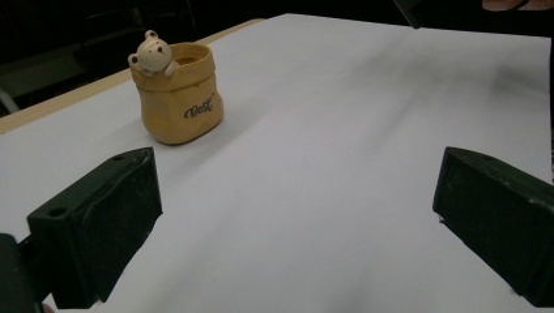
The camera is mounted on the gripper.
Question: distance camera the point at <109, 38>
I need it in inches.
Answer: 57.4 inches.

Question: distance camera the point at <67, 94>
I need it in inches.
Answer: 17.5 inches.

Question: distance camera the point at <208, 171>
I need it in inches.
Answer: 10.1 inches.

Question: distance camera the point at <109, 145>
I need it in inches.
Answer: 11.6 inches.

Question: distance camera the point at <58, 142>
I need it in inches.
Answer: 12.0 inches.

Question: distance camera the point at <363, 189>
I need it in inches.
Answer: 9.0 inches.

